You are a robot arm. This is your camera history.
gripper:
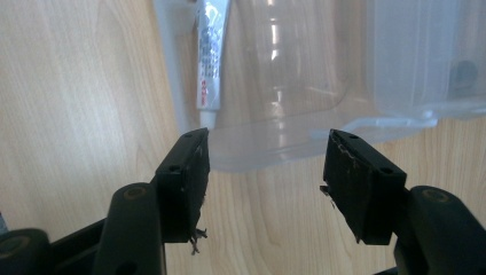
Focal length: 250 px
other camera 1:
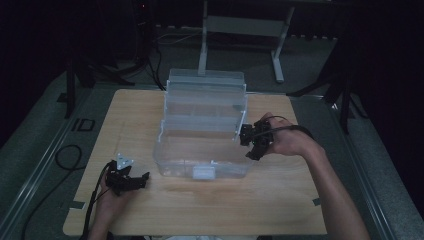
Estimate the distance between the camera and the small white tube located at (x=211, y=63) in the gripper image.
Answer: 23.4 cm
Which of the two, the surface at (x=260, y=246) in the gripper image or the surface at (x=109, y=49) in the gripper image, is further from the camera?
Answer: the surface at (x=260, y=246) in the gripper image
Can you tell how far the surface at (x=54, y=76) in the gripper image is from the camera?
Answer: 20.8 cm
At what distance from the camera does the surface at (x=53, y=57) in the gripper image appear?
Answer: 20.5 cm
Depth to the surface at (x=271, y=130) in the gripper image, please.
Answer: 26.4 cm
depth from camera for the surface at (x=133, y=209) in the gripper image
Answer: 6.0 cm
